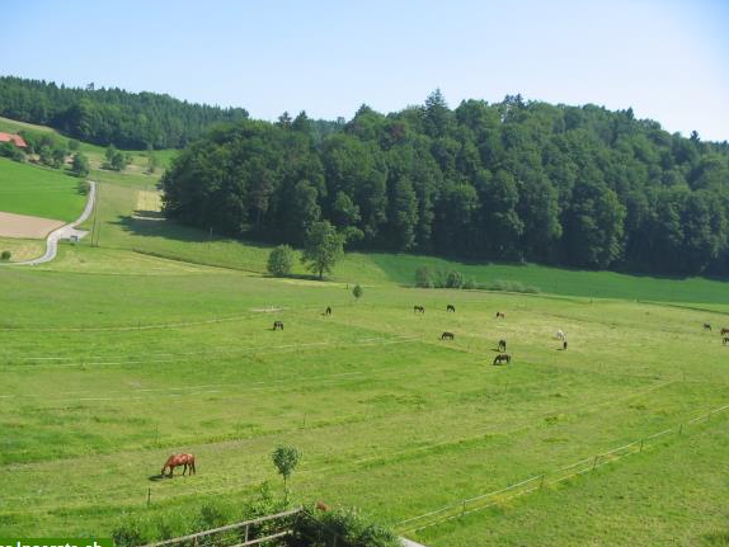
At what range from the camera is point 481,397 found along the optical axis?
46900mm

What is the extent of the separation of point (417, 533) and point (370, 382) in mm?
24478

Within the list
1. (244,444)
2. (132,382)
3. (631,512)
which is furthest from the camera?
(132,382)

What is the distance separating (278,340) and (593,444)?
93.1 ft

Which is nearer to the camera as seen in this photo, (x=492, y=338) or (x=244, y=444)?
(x=244, y=444)

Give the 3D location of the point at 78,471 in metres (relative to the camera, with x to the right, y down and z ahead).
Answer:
(-11.19, 7.75, 29.24)

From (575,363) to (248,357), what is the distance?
25.4 meters

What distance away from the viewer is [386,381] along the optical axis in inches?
1965

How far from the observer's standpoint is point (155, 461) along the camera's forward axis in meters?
31.4

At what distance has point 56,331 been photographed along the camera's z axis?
5382 centimetres

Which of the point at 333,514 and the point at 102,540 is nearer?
the point at 102,540

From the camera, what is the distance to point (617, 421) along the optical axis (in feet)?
138

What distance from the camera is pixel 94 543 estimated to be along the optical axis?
60.4ft

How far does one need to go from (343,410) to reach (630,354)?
32.1 meters

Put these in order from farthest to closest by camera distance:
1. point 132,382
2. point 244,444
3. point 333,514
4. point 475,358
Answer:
point 475,358
point 132,382
point 244,444
point 333,514

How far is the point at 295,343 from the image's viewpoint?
58.2m

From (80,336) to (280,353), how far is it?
1422cm

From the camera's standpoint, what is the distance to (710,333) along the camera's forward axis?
79943mm

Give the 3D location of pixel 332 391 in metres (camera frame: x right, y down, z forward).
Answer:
(-2.00, 7.31, 46.40)

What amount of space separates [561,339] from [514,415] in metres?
28.7

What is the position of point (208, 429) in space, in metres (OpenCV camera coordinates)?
(-7.62, 7.65, 36.67)

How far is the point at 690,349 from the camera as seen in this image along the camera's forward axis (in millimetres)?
68144

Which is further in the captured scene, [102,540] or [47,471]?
[47,471]
